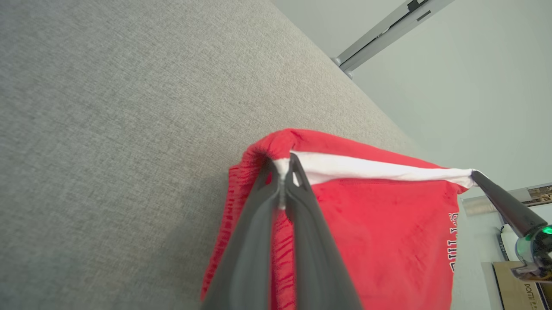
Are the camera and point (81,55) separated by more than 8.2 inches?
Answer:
no
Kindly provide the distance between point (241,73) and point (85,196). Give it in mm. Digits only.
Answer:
146
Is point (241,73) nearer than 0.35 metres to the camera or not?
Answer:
yes
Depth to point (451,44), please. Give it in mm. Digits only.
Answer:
575
